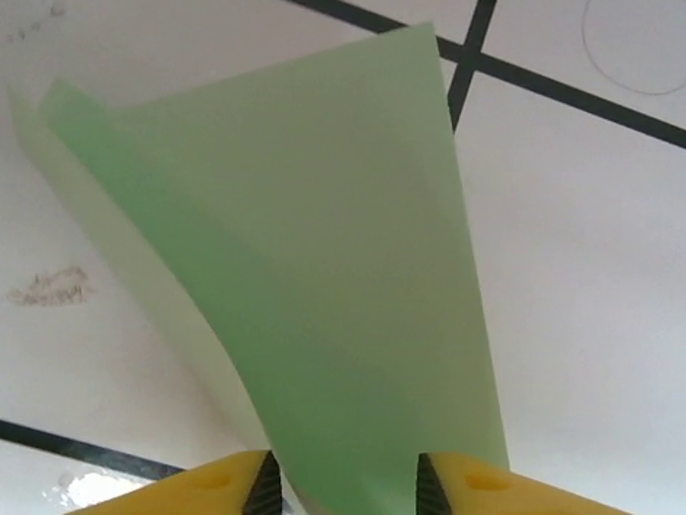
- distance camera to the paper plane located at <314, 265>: 11.5 centimeters
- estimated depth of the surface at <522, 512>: 7.1 centimeters
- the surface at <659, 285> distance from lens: 12.6 centimeters
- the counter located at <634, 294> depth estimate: 12.5 centimeters
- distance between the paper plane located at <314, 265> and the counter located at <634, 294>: 7.0 centimeters
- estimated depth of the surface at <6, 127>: 11.0 centimeters
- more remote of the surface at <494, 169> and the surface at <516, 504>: the surface at <494, 169>
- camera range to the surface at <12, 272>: 11.1 centimeters
